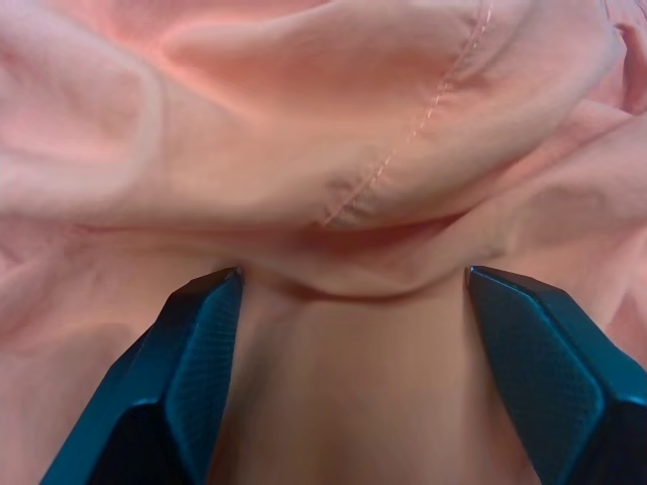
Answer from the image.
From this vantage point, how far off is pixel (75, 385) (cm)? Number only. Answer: 8.2
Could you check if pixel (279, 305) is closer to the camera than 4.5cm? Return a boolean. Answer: false
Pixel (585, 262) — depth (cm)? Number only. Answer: 9.8
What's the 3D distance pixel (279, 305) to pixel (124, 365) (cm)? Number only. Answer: 4.1
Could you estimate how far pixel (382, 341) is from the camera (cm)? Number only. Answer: 9.5
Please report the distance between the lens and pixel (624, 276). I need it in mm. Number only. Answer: 95
